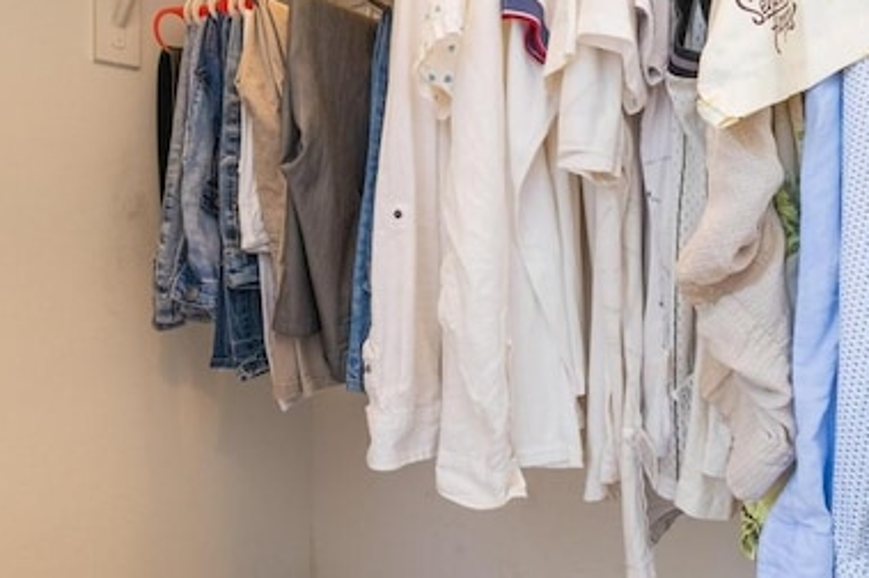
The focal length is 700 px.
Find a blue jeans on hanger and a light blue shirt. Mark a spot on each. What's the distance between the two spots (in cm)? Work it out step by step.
Blue jeans on hanger: pixel (365, 223), depth ≈ 107.4 cm
Light blue shirt: pixel (812, 384), depth ≈ 69.2 cm
Difference in the image plane ≈ 45.6 cm
Depth difference = 107.4 − 69.2 = 38.2 cm
Total distance = √(difference in the image plane² + depth difference²) = √(45.6² + 38.2²) = 59.5 cm
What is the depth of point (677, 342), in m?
0.862
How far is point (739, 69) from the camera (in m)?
0.704
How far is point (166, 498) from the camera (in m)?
1.638
